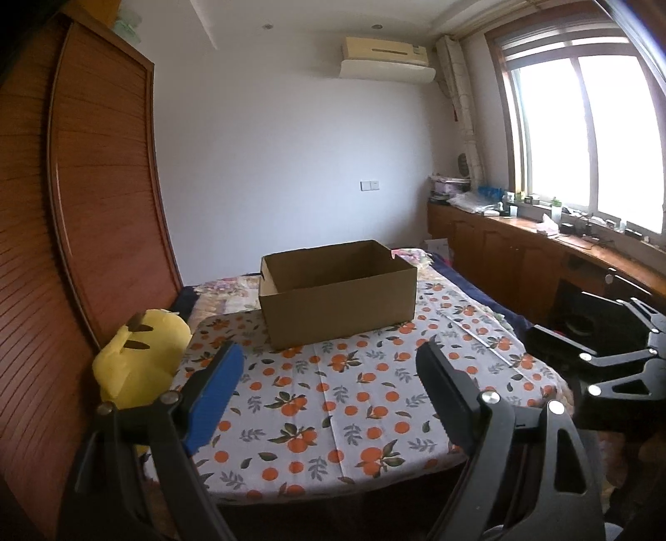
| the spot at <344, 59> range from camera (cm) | 149 |
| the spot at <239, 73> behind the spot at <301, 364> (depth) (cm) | 116 |
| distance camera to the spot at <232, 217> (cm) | 210 |
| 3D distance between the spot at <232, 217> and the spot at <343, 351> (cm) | 197 |
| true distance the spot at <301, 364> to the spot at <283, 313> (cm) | 10 |
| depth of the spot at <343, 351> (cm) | 46 |
